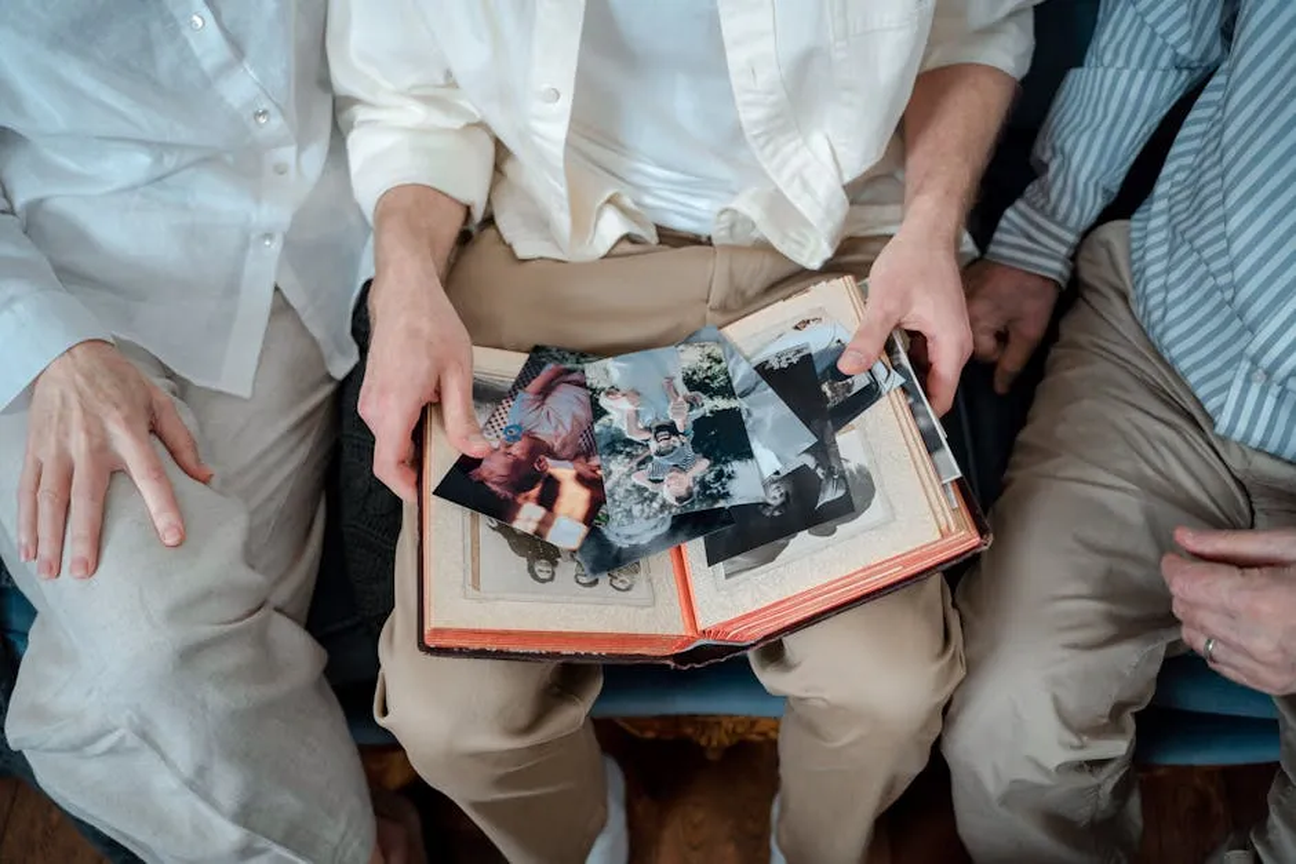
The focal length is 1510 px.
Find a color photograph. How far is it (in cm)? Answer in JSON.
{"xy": [537, 459], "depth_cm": 96.5}
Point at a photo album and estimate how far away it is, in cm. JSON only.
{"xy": [687, 494], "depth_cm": 95.1}
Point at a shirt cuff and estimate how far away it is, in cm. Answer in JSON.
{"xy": [423, 164], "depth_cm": 108.1}
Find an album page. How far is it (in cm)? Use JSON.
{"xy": [521, 561], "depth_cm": 93.2}
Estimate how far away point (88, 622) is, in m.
0.969
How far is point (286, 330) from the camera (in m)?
1.143
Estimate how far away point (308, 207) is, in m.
1.142
